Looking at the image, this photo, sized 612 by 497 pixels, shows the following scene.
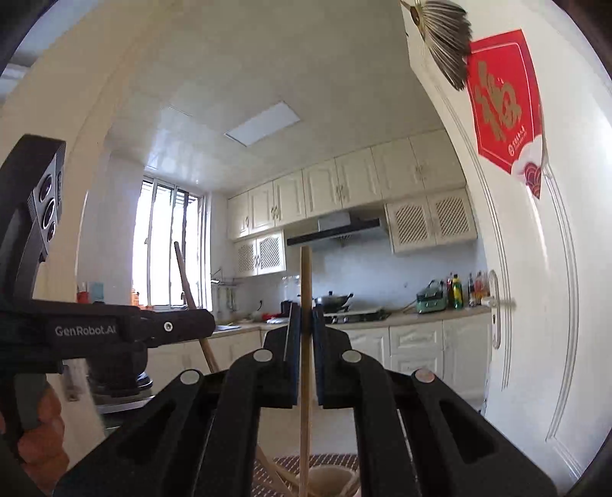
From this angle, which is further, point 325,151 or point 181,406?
point 325,151

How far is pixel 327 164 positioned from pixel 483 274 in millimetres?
1649

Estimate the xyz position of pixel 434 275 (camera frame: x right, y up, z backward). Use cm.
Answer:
(113.9, -20.3, -181.5)

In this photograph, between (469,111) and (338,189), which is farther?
(338,189)

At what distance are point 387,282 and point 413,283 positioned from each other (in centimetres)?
24.1

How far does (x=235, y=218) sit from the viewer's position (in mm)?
2643

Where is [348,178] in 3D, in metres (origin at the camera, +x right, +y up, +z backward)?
(0.401, 0.642, -1.983)

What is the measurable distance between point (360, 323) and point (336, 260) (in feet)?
2.562

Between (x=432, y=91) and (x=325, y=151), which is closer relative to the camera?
(x=432, y=91)

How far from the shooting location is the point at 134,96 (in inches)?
40.52

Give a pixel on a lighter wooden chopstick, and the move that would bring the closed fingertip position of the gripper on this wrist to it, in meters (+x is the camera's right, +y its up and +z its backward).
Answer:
(305, 283), offset (0.000, 0.020, 0.007)

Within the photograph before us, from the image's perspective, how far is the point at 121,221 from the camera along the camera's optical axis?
158.9cm

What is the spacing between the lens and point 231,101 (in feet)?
4.338

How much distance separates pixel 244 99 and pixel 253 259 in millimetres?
1659

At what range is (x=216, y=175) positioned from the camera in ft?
7.393

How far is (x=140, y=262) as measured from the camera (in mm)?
1776

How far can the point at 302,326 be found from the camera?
0.366 feet

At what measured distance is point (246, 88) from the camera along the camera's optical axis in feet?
4.017
